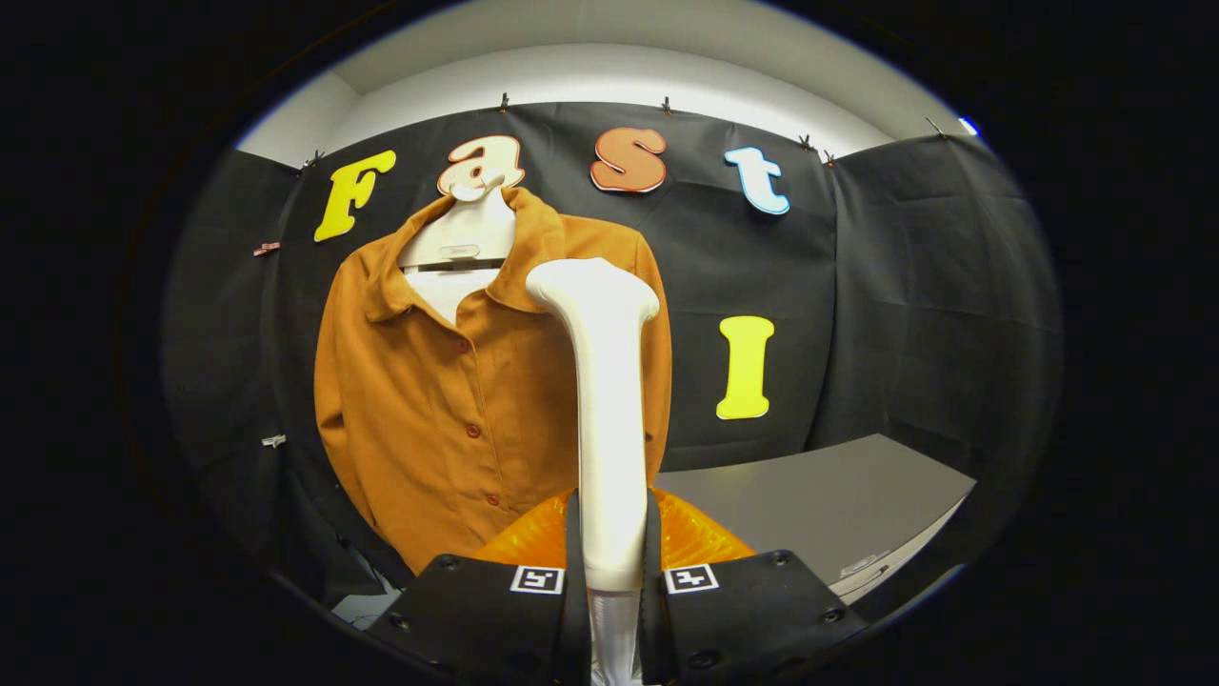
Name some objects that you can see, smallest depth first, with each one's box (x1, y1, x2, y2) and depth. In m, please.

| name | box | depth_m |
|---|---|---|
| brown button shirt | [314, 188, 671, 574] | 0.276 |
| yellow letter | [437, 135, 525, 195] | 0.613 |
| yellow letter | [716, 316, 774, 419] | 0.769 |

